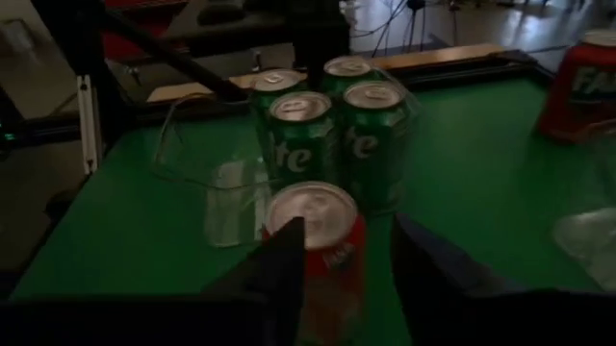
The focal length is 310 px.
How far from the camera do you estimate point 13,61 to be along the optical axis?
3.590 m

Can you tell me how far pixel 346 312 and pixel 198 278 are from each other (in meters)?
0.161

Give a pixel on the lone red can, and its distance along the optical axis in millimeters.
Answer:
[317,231], 178 millimeters

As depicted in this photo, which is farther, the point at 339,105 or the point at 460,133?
the point at 460,133

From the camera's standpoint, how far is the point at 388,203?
0.331 meters

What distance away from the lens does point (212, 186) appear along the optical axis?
1.336 feet

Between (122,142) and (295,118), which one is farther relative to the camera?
(122,142)

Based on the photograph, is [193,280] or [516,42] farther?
[516,42]

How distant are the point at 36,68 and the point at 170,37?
3803 millimetres

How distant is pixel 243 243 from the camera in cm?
33.2

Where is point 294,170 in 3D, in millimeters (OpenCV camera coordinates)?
(-15, -4, 289)

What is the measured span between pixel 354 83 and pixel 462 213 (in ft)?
0.591

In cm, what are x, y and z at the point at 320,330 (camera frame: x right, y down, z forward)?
(0.7, 10.9, 21.7)

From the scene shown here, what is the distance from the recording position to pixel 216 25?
2.636ft

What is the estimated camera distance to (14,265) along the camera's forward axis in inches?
13.58

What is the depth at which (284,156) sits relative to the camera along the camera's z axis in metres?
0.282

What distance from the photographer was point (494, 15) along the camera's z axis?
3341mm

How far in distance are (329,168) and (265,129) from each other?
0.075 meters
